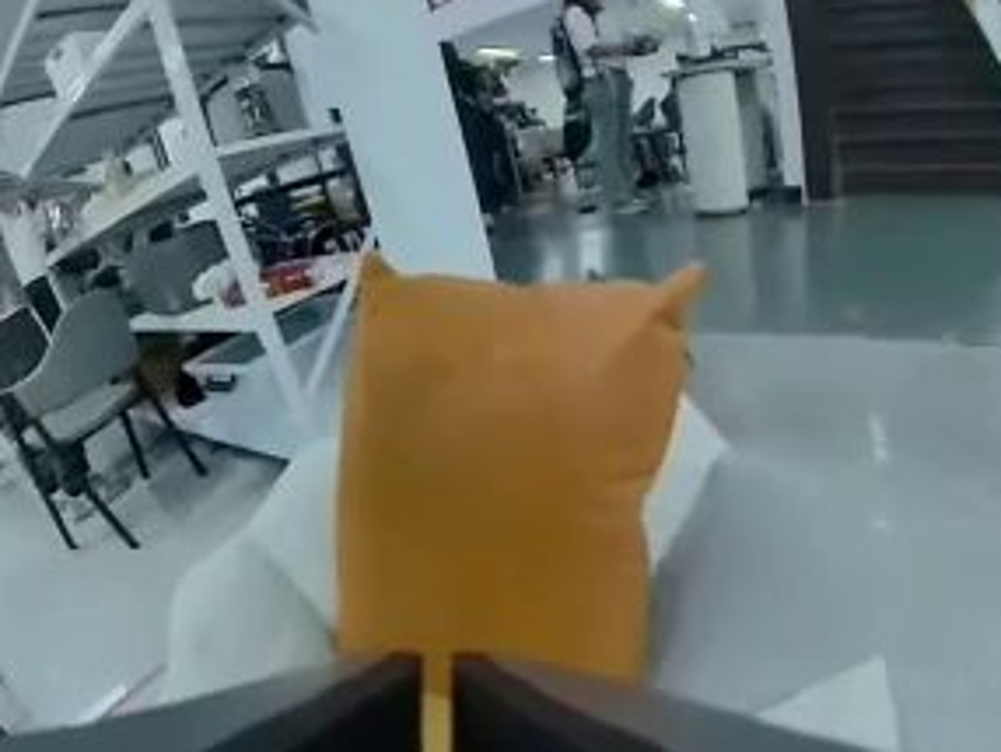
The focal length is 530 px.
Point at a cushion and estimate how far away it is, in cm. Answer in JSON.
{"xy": [502, 414], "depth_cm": 48.0}
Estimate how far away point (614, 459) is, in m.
0.456
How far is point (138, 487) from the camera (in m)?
1.979
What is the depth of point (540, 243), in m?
2.738
